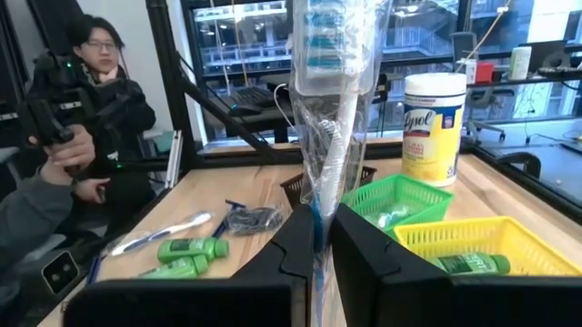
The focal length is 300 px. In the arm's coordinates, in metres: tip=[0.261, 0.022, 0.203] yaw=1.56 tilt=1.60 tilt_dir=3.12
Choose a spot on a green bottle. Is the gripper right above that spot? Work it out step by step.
Green bottle: at (178, 248)
Going straight down, the gripper lands at: (325, 214)
Offset right in the picture ≈ -0.199 m
Offset up in the picture ≈ 0.269 m, ignoring height (the point only appears below the landing spot because of the viewpoint)
Picture right, in the arm's axes = (cos(yaw), sin(yaw)) = (cos(1.56), sin(1.56)) = (0.011, 1.000)
Picture up, in the arm's axes = (-sin(yaw), cos(yaw)) = (-1.000, 0.011)
Move = offset right × picture right + offset up × picture up = -0.199 × (0.011, 1.000) + 0.269 × (-1.000, 0.011) = (-0.271, -0.196) m
Target = tip + move = (0.261, 0.022) + (-0.271, -0.196) = (-0.010, -0.174) m
Distance to move = √((-0.271)² + (-0.196)²) = 0.334 m
Lined up (within 0.02 m)? 0.334 ≥ 0.02, so no
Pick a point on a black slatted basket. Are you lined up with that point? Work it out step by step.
Black slatted basket: at (292, 185)
Going straight down, the gripper lands at: (325, 214)
Offset right in the picture ≈ -0.031 m
Offset up in the picture ≈ 0.414 m
Picture right, in the arm's axes = (cos(yaw), sin(yaw)) = (cos(1.56), sin(1.56)) = (0.011, 1.000)
Picture up, in the arm's axes = (-sin(yaw), cos(yaw)) = (-1.000, 0.011)
Move = offset right × picture right + offset up × picture up = -0.031 × (0.011, 1.000) + 0.414 × (-1.000, 0.011) = (-0.414, -0.026) m
Target = tip + move = (0.261, 0.022) + (-0.414, -0.026) = (-0.153, -0.004) m
Distance to move = √((-0.414)² + (-0.026)²) = 0.415 m
Lined up (within 0.02 m)? 0.415 ≥ 0.02, so no
